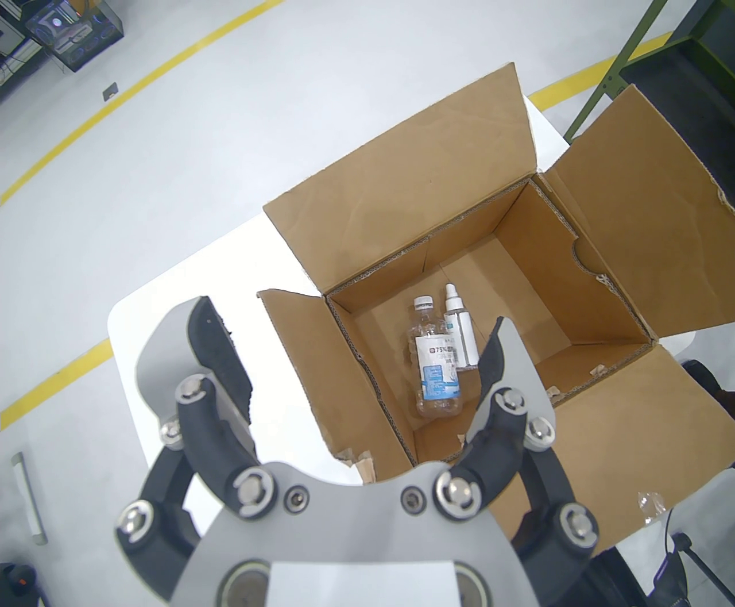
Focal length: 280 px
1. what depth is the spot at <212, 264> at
It's roughly 21.9 inches from the lens.
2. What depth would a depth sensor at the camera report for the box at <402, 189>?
It's 12.0 inches away.
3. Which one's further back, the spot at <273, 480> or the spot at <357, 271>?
The spot at <357, 271> is more distant.
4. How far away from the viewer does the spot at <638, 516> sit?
Estimated at 8.4 inches.
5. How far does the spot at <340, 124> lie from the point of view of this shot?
It's roughly 50.8 inches from the lens.
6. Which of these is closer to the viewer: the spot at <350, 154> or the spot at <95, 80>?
That's the spot at <350, 154>.
